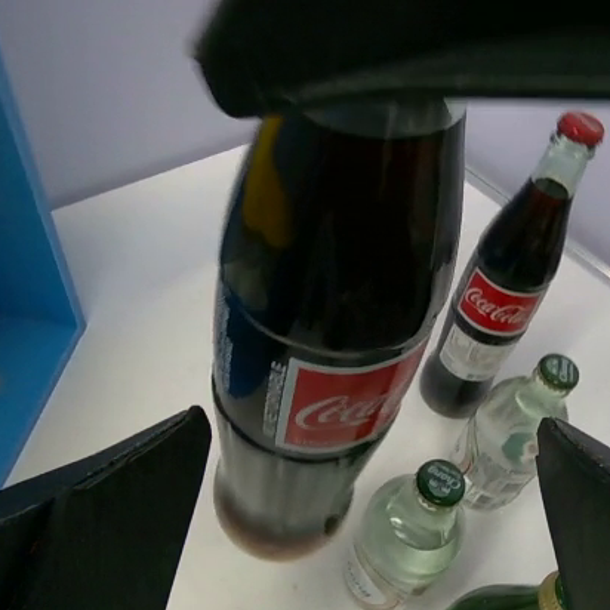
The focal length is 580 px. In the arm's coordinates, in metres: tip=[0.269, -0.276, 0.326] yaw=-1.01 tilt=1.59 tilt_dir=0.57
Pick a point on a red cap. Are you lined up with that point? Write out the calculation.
Red cap: pixel (581, 126)
Where the gripper would land if lowered vertically: (370, 428)
Error right in the picture ~ 0.120 m
Error up in the picture ~ 0.244 m
Picture right, in the arm's axes = (cos(yaw), sin(yaw)) = (cos(-1.01), sin(-1.01)) = (0.532, -0.847)
Picture up, in the arm's axes = (-sin(yaw), cos(yaw)) = (0.847, 0.532)
Move = error right * picture right + error up * picture up = 0.120 * (0.532, -0.847) + 0.244 * (0.847, 0.532) = (0.271, 0.028) m
Target = tip + move = (0.269, -0.276) + (0.271, 0.028) = (0.540, -0.248) m
Length of the move = sqrt(0.271**2 + 0.028**2) = 0.272 m
Lined up (within 0.02 m)? 0.272 >= 0.02, so no
